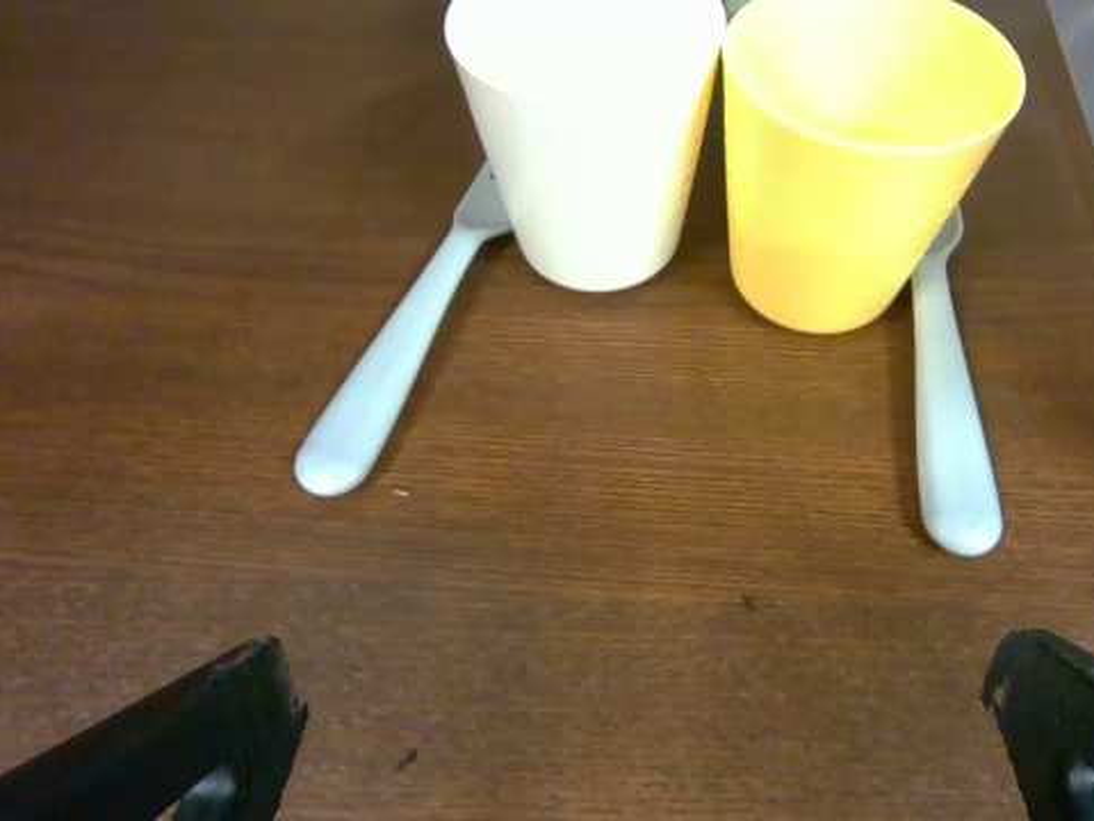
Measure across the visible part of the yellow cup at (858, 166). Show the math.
Actual size ≈ 6.5 cm
Edges: (728, 166), (978, 166)
Size in the image = 978 - 728 = 250 px
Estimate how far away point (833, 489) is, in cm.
21.7
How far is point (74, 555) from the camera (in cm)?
20.4
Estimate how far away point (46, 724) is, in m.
0.180
